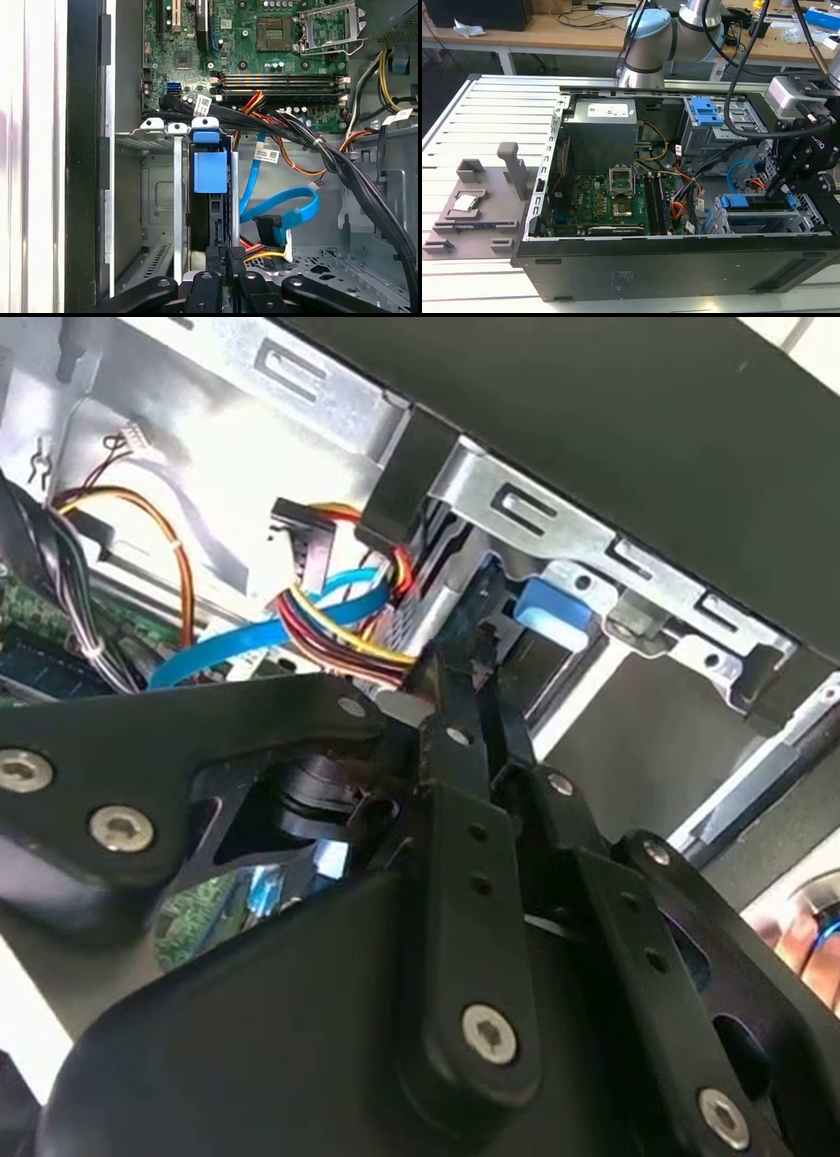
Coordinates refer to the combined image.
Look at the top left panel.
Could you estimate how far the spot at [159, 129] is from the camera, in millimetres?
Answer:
It's 169 mm away.
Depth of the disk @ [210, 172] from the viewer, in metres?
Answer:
0.17 m.
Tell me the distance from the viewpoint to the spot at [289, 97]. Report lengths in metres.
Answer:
0.29 m from the camera.
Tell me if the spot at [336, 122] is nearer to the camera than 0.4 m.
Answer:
Yes
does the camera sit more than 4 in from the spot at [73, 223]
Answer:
Yes
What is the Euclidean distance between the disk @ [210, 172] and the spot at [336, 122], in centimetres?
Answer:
Just about 21 cm.
